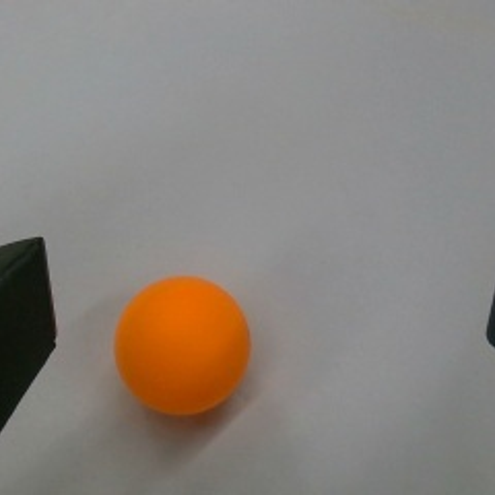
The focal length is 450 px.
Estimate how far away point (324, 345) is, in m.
0.161
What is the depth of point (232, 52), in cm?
24.9
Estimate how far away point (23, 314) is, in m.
0.081
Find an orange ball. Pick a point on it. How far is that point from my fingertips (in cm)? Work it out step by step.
Where the fingertips would meet: pixel (262, 255), depth ≈ 11.2 cm
Orange ball: pixel (182, 345), depth ≈ 12.1 cm
Ahead = object depth − fingertip depth = 12.1 − 11.2 = 0.9 cm
Right of the fingertips ≈ -2.1 cm
Down from the fingertips ≈ 2.4 cm
Total distance = √(ahead² + right² + down²) = √(0.9² + (-2.1)² + 2.4²) = 3.3 cm
